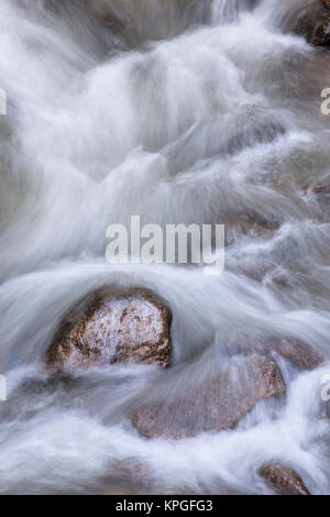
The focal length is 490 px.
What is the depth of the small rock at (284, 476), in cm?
322.9
